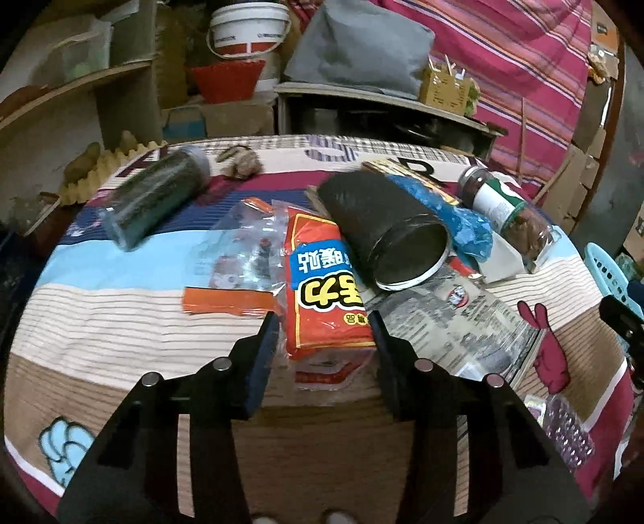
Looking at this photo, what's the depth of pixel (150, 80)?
421 mm
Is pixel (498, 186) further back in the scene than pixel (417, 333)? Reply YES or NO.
YES
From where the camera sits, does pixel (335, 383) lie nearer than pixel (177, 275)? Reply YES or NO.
YES
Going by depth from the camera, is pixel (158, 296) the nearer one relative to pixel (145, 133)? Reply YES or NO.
YES
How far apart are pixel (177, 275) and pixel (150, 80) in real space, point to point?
653 mm
